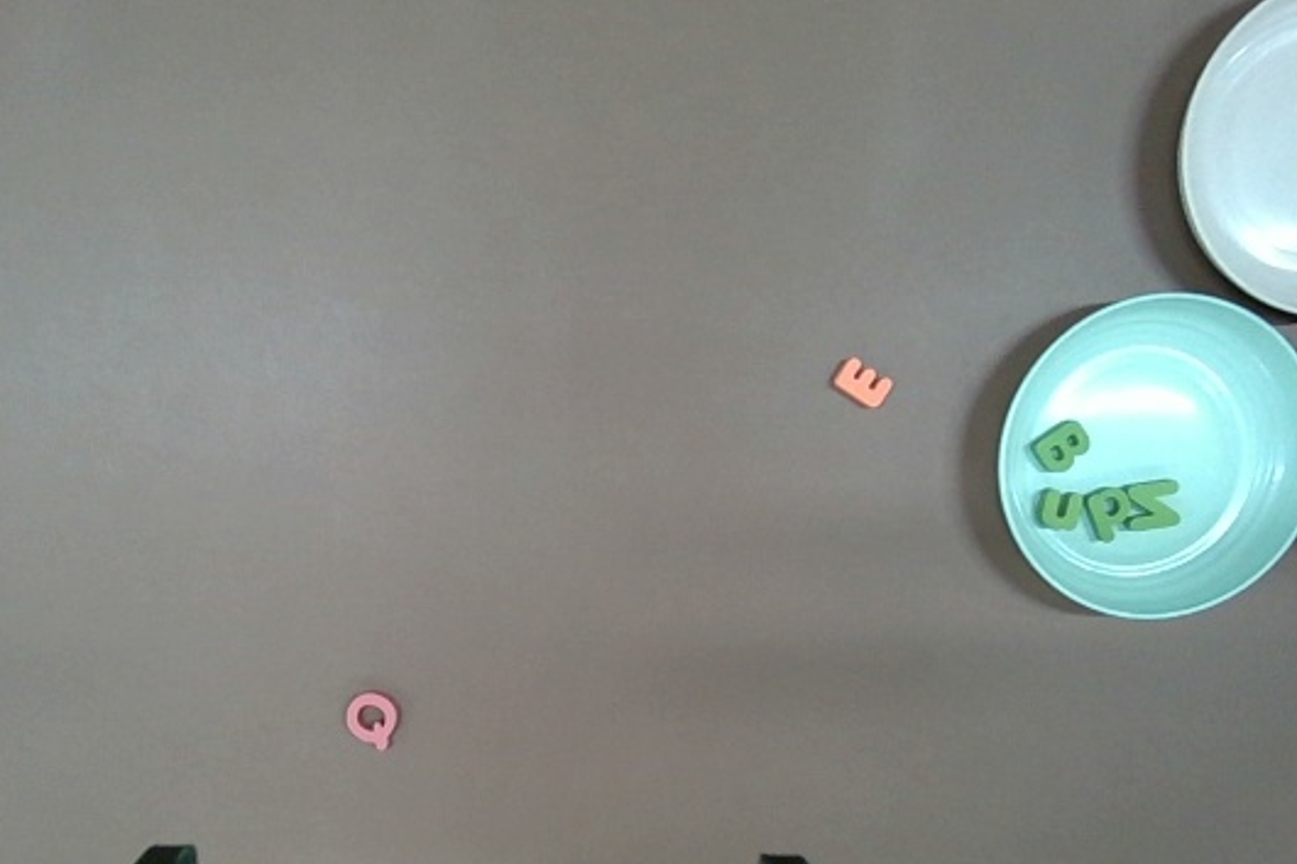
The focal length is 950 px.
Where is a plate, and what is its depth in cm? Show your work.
Pixel: (1180, 390)
Opposite edges: (1156, 294), (1156, 618)
Size in the image = 618 − 294 = 324 px
True size ≈ 19.8 cm
Depth = focal length × true size / size in the image = 950 × 19.8 / 324 = 58.1 cm
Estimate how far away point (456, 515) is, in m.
0.608
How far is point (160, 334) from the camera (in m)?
0.595
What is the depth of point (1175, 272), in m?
0.587
